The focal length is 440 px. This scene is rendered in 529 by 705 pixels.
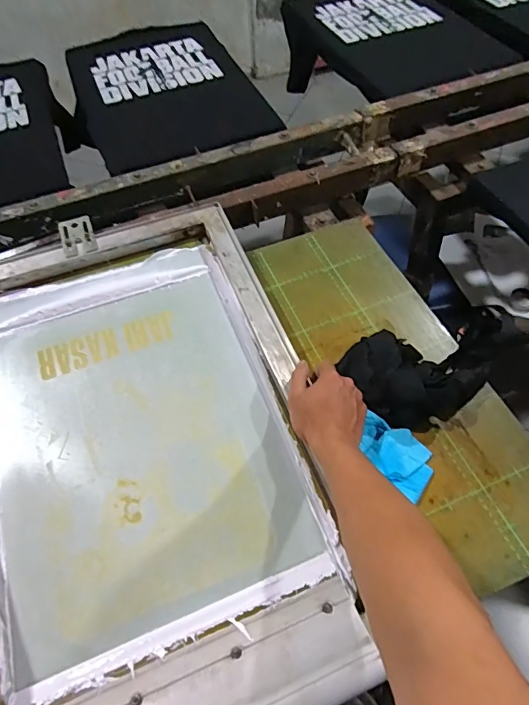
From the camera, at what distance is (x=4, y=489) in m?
0.535

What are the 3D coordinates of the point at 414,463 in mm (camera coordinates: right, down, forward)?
(190, 141, 552)

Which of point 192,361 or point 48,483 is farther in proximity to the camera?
point 192,361

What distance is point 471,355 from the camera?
1315mm

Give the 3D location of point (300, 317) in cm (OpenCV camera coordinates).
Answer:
(5.7, -5.6, 69.6)

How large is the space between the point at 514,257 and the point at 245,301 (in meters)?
1.322

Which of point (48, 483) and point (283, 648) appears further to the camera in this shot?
point (48, 483)

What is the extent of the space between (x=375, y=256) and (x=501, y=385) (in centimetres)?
96.4

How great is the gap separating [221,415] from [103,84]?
38.01 inches

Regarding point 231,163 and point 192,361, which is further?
point 231,163

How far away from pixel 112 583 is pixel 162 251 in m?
0.487

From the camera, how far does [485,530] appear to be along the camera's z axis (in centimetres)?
51.4

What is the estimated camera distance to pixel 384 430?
576 mm

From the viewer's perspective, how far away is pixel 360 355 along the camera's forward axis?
602 millimetres

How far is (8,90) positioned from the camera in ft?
3.607

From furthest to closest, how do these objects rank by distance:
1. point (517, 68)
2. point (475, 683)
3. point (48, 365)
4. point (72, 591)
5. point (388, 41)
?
point (388, 41) → point (517, 68) → point (48, 365) → point (72, 591) → point (475, 683)

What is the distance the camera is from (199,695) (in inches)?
15.93

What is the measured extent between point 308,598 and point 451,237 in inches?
53.21

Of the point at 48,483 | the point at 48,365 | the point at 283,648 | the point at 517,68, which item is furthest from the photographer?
the point at 517,68

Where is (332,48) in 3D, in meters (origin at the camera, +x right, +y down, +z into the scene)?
(0.188, -0.840, 1.207)

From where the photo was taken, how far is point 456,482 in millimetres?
545

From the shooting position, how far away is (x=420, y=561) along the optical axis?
11.34 inches
